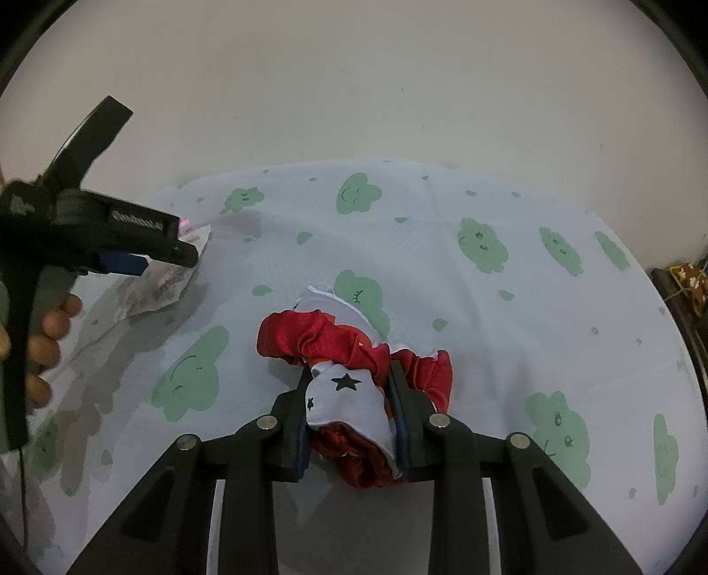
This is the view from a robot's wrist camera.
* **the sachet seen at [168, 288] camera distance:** 17.7 cm
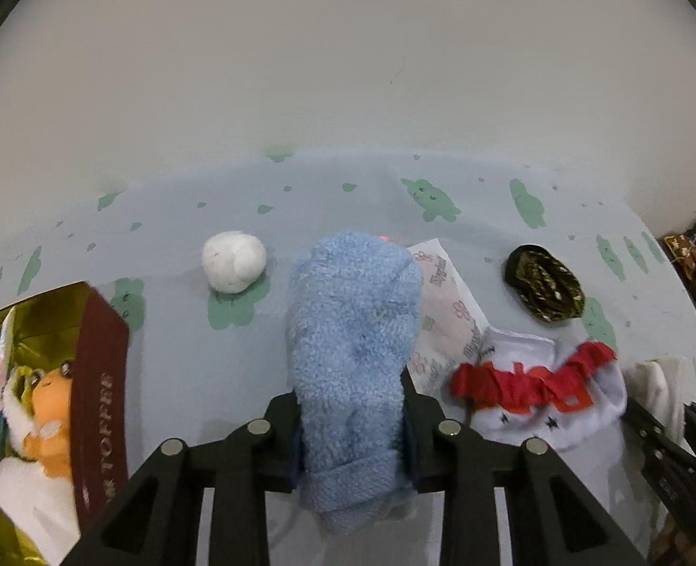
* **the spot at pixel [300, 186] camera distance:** 26.1 cm
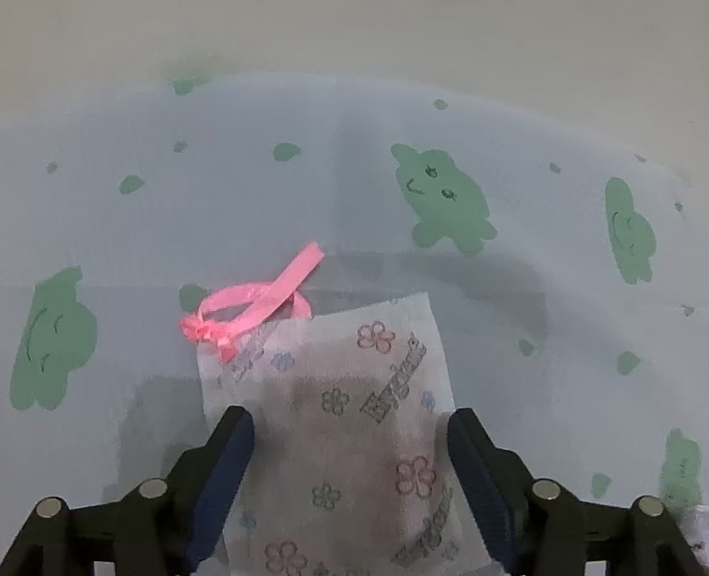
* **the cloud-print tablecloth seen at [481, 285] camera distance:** 15.0 cm
